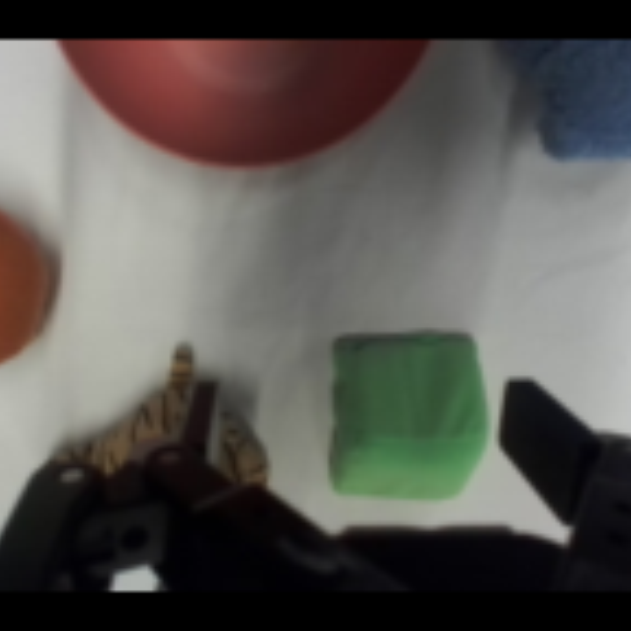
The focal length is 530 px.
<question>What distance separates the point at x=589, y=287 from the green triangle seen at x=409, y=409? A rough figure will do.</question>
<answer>13 centimetres.</answer>
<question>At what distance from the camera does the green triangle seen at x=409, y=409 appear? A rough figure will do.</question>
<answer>29 centimetres.</answer>
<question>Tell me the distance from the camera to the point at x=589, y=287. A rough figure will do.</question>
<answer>33 centimetres.</answer>
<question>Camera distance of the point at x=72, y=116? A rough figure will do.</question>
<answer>29 centimetres.</answer>
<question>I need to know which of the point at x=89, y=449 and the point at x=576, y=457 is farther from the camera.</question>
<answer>The point at x=89, y=449.</answer>
